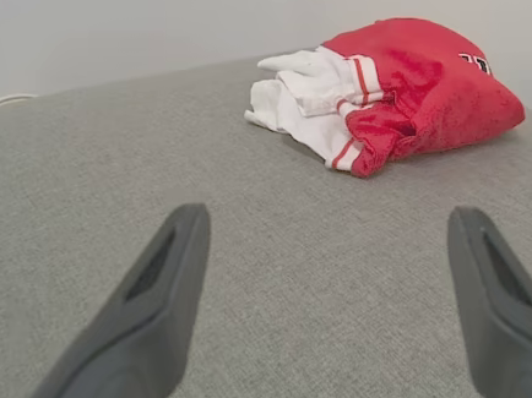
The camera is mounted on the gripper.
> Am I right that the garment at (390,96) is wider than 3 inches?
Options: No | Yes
Yes
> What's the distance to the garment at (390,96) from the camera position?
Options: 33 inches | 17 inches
17 inches
